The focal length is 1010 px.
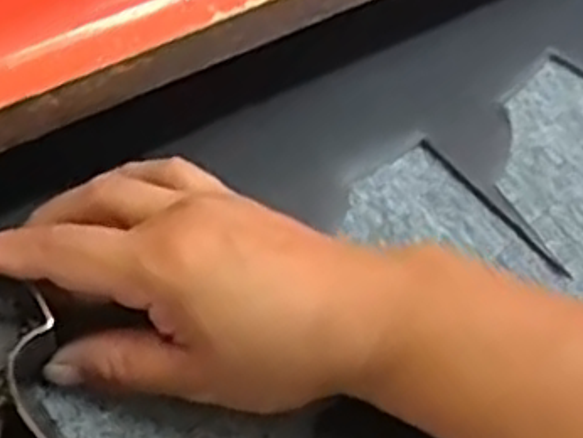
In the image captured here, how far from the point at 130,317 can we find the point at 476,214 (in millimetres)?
158

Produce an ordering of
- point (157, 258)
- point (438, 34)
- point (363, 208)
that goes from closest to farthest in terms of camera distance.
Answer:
point (157, 258), point (363, 208), point (438, 34)

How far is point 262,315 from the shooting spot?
32.6cm

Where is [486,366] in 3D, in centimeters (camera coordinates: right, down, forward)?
(6.1, 4.6, 31.8)

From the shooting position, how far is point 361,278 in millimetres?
325

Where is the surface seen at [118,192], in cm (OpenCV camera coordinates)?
(-6.3, -0.9, 36.7)

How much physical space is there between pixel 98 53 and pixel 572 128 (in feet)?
0.700

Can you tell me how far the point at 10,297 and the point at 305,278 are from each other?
11.1 cm

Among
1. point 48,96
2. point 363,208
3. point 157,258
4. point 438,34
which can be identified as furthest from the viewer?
point 438,34

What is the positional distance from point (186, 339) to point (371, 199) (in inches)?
4.85

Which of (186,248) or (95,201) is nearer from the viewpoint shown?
(186,248)

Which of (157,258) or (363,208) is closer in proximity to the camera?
(157,258)

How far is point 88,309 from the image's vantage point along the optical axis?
0.354 meters

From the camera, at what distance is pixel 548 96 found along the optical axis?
0.467 metres

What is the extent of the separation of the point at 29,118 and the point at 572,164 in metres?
0.232

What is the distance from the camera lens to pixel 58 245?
33.5 centimetres

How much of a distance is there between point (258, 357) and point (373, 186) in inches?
4.98

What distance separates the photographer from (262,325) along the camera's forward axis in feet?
1.068

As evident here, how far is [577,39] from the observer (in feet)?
1.584

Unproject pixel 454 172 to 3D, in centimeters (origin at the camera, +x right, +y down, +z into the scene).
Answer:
(6.9, -1.9, 43.6)

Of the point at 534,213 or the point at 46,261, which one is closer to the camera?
the point at 46,261

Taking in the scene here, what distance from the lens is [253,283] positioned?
32.7cm

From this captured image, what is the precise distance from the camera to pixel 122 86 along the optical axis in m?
0.377
